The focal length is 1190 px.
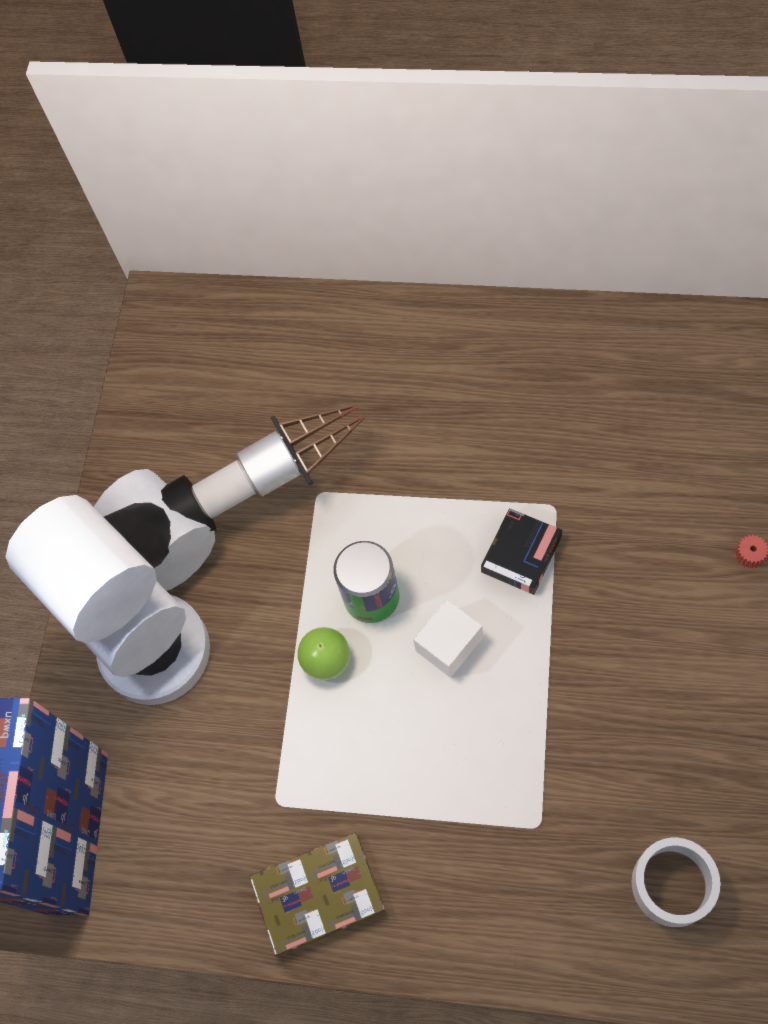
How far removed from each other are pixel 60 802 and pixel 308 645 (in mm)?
345

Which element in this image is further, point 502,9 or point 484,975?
point 502,9

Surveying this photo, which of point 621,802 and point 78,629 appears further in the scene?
point 621,802

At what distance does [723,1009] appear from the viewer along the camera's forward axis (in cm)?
133.5

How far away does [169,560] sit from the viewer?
4.891 ft

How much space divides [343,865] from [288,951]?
0.12 metres

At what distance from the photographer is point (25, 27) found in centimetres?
331.6

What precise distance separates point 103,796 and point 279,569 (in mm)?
365

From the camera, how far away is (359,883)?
140.5cm

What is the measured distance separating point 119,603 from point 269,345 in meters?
0.59

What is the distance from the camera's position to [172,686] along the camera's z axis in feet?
4.95

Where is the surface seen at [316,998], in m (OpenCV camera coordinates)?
(-0.127, 0.913, 2.238)

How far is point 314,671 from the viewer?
1.49m

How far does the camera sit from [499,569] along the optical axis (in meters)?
1.54

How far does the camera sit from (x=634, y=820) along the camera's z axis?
1.43 m

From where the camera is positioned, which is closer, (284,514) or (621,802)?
(621,802)

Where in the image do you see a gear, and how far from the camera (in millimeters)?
(751,551), 1525 millimeters

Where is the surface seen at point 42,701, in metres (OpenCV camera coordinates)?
(-0.445, 0.247, 1.553)
